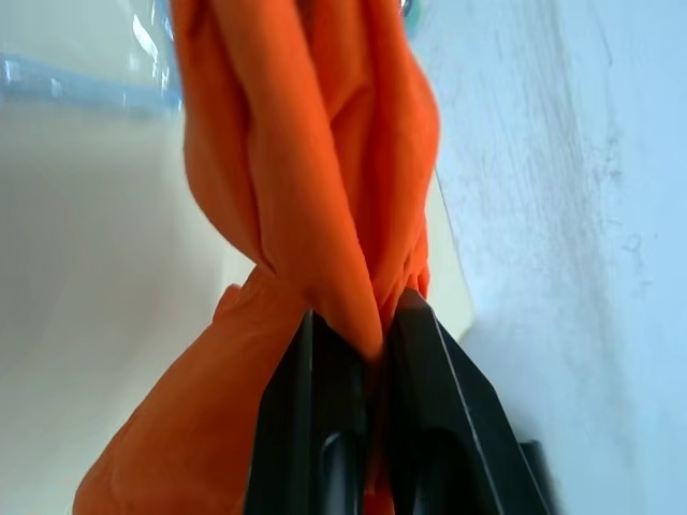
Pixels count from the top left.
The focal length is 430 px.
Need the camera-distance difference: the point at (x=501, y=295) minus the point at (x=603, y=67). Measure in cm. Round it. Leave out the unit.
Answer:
16
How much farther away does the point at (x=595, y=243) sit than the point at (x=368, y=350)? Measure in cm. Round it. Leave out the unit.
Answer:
47
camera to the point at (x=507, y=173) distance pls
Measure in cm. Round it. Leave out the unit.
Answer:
57
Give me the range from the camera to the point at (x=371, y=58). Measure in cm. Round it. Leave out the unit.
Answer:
6
